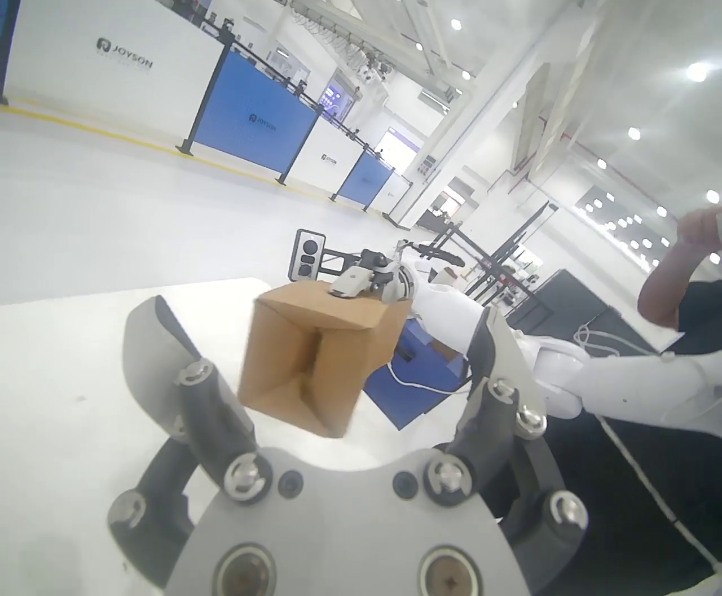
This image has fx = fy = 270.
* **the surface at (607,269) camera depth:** 523 cm
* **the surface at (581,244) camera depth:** 550 cm
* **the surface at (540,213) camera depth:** 293 cm
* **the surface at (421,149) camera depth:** 560 cm
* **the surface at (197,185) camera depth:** 248 cm
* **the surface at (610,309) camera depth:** 335 cm
